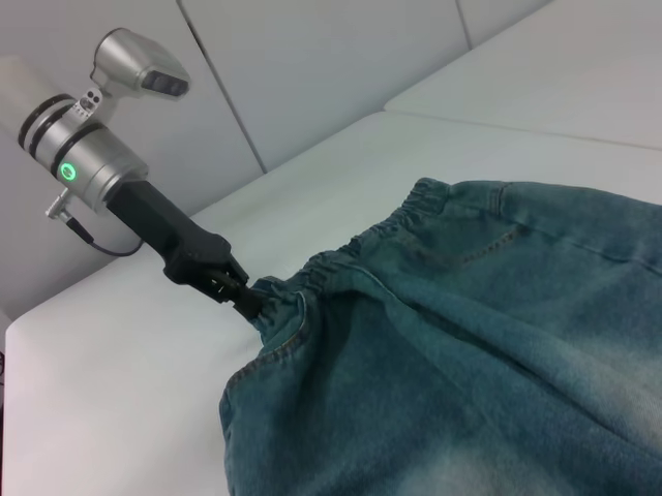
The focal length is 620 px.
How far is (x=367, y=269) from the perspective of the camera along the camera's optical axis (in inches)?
20.19

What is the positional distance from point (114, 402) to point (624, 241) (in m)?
0.429

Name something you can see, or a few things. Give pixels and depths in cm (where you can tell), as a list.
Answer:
- pale panelled wall (341, 72): 93.8 cm
- waist (295, 295)

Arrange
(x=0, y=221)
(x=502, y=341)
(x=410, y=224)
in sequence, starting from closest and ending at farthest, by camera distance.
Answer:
1. (x=502, y=341)
2. (x=410, y=224)
3. (x=0, y=221)

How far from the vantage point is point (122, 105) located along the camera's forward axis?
819 mm

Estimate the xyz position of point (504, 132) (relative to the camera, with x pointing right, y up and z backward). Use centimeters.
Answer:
(18.6, 13.0, -70.1)

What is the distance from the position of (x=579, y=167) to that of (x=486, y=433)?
12.43 inches

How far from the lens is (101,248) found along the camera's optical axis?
0.846m

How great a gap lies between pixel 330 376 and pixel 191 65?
0.557 m

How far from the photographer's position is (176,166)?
0.876 m

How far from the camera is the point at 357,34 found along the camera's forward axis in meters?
0.928

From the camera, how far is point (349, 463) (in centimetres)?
36.4

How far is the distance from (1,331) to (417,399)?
674 mm

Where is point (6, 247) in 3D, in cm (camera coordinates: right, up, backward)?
(-42.3, 0.3, -80.9)

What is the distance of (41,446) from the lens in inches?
21.06

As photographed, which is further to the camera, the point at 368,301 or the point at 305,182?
the point at 305,182

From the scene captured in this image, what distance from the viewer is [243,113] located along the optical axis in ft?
2.928

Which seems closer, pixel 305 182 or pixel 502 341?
pixel 502 341
